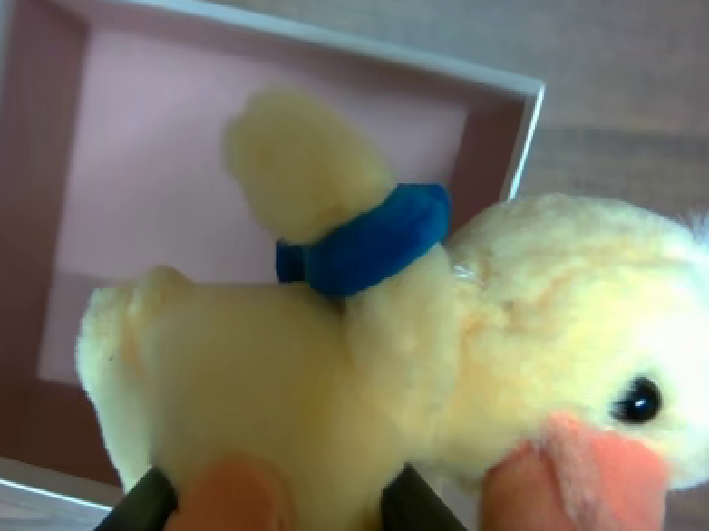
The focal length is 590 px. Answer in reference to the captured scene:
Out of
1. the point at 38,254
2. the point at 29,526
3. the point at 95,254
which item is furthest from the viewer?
the point at 29,526

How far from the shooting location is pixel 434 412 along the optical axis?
0.097 metres

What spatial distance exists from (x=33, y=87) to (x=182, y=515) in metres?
0.217

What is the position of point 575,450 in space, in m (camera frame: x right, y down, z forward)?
(0.035, 0.030, 0.099)

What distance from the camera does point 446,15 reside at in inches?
11.27

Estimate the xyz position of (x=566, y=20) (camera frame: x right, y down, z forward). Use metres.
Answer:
(0.099, -0.116, 0.292)

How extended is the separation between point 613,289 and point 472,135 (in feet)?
0.611

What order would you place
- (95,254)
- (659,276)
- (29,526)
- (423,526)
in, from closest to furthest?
1. (423,526)
2. (659,276)
3. (95,254)
4. (29,526)

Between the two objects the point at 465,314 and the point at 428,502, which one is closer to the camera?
the point at 428,502

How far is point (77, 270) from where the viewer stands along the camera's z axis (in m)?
0.292

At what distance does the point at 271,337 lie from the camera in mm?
90

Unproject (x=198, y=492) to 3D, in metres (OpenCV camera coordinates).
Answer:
(-0.020, 0.029, 0.074)

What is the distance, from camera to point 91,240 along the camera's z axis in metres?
0.290

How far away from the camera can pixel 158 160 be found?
0.286m

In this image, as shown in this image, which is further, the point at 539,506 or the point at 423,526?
the point at 539,506

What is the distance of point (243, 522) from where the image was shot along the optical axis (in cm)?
7.1

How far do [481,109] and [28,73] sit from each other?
195 millimetres

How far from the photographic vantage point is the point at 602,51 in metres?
0.296

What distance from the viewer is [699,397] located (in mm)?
115

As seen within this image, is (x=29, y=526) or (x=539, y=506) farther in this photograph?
(x=29, y=526)

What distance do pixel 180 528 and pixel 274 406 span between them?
2.1 centimetres

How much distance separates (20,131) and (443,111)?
193 millimetres
